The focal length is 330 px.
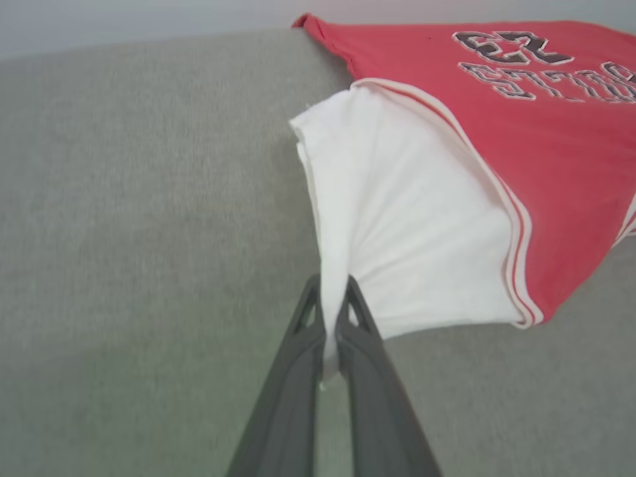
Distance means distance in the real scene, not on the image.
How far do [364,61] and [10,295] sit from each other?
0.888 ft

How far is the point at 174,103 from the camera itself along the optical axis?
0.777 feet

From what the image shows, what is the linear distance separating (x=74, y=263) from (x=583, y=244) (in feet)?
0.924

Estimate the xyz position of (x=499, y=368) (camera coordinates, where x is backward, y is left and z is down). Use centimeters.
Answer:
(-16.4, -9.4, 6.8)

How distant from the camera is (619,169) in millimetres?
189

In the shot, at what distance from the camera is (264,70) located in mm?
250

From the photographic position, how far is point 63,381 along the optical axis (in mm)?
165

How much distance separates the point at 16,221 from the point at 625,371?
36.3 cm

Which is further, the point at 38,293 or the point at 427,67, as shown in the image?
the point at 427,67

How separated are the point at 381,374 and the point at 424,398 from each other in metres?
0.114

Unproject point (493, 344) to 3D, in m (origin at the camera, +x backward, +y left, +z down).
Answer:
(-0.168, -0.093, 0.056)

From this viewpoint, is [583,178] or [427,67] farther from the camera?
[427,67]

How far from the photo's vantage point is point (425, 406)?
159 mm

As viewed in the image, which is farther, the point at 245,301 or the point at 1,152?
the point at 1,152

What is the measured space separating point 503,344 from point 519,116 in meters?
0.153

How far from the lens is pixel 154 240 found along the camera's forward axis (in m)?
0.191

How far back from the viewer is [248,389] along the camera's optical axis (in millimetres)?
161

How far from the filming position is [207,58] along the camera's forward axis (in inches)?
10.23

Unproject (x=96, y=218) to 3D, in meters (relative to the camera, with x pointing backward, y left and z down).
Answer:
(-0.199, 0.132, -0.012)

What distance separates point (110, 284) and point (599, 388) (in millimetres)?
268

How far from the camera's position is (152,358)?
167mm
